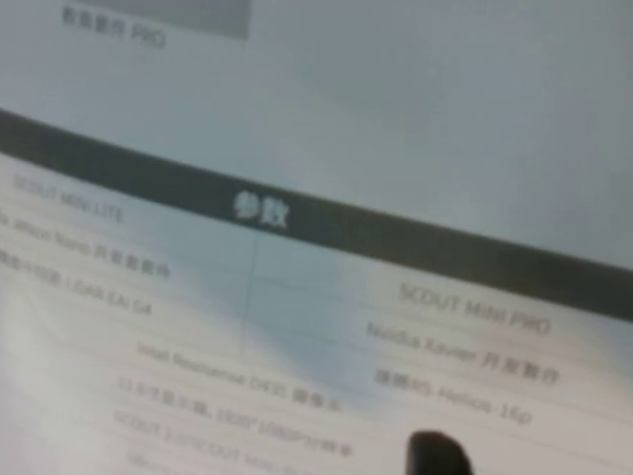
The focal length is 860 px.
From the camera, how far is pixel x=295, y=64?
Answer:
About 0.140 m.
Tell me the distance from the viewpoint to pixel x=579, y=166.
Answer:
About 0.130 m.
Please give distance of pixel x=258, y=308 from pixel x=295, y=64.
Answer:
About 0.044 m.
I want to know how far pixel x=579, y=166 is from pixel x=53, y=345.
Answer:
About 0.111 m.
